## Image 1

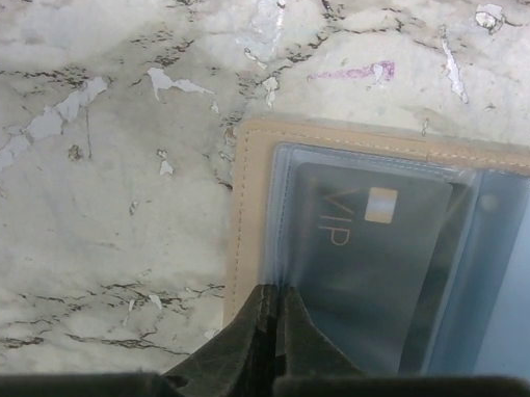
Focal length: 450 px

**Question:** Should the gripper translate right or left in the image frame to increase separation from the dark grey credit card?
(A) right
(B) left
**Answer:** (B) left

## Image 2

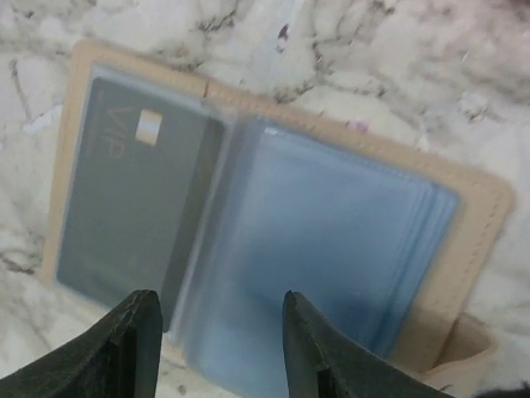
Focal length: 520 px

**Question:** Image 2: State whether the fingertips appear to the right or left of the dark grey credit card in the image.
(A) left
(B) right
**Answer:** (B) right

